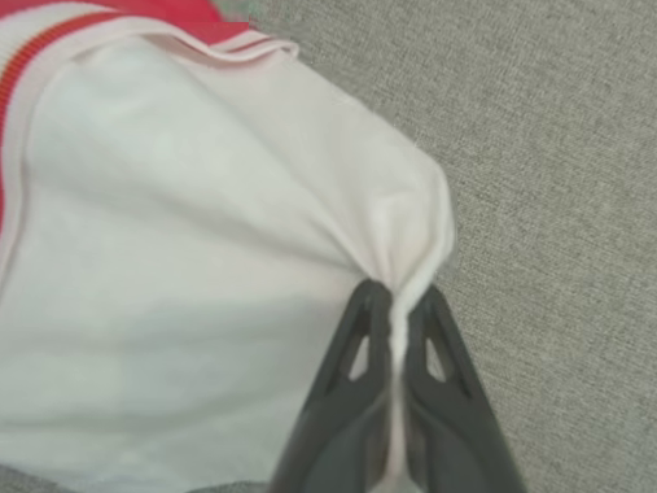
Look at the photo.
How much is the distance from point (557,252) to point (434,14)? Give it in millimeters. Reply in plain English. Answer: The estimated distance from point (434,14) to point (557,252) is 81 millimeters.
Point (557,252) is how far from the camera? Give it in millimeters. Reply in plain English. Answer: From the viewpoint of this photo, point (557,252) is 184 millimeters away.
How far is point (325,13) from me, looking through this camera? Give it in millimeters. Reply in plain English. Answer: Looking through the camera, point (325,13) is about 189 millimeters away.
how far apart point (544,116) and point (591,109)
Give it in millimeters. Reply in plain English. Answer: The distance separating point (544,116) and point (591,109) is roughly 16 millimeters.
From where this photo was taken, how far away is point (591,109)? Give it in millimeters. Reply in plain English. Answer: The range from the camera to point (591,109) is 192 millimeters.
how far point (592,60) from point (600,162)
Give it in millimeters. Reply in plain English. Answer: Measured in 3D, the distance from point (592,60) to point (600,162) is 34 millimeters.
